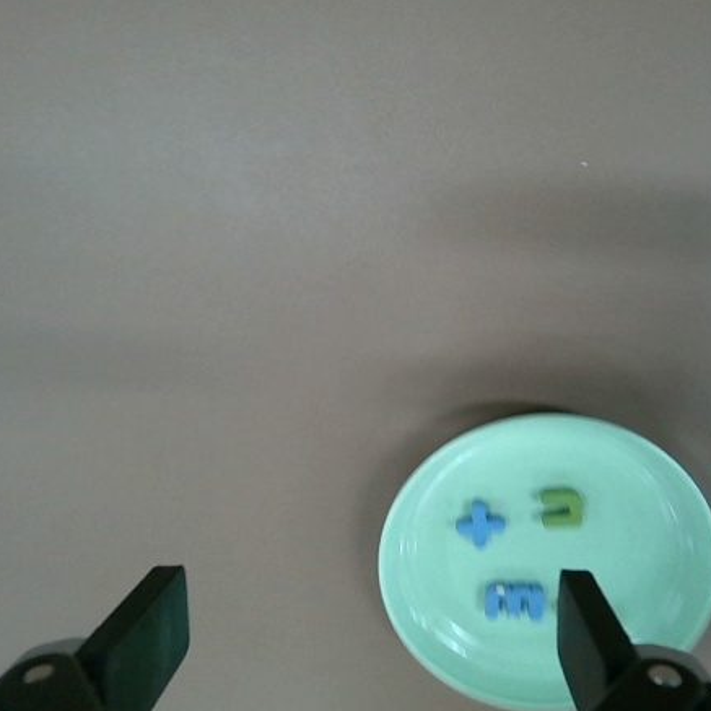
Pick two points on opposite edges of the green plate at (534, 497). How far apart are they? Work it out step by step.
Physical size ~ 19.8 cm
Edges: (399, 633), (692, 481)
Apparent size = sqrt((692 - 399)**2 + (633 - 481)**2) = 330 px
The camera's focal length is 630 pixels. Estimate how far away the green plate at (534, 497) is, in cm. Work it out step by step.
Depth = focal length * physical size / apparent size = 630 * 19.8 / 330 = 37.8 cm
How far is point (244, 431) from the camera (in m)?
0.39
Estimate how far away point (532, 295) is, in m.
0.36
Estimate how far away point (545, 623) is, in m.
0.41
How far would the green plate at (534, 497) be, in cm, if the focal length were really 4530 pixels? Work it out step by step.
Depth = focal length * physical size / apparent size = 4530 * 19.8 / 330 = 271.8 cm
